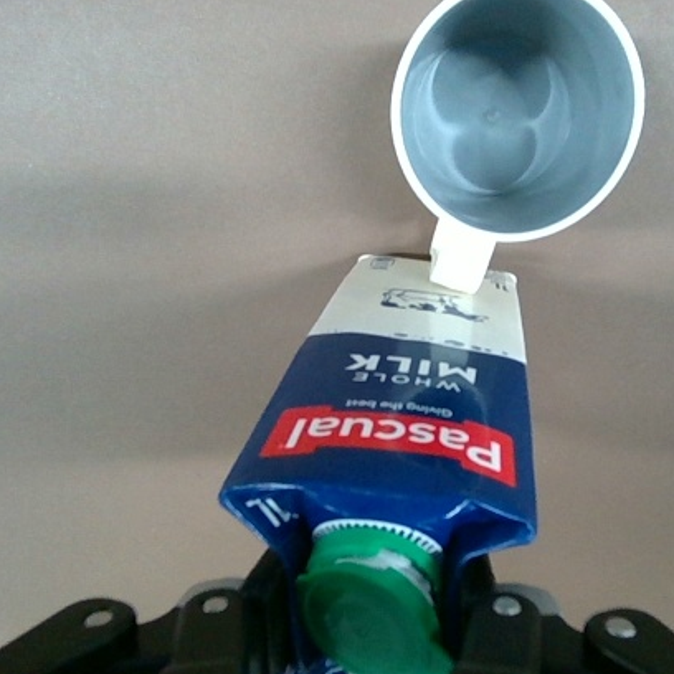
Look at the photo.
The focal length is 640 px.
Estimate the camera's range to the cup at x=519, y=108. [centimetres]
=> 27.5
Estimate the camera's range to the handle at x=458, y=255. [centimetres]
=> 22.9
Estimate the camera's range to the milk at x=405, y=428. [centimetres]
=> 14.3
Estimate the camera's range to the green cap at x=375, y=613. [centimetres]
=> 12.3
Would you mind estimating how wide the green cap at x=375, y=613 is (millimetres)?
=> 29
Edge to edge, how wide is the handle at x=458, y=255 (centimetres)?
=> 2.2
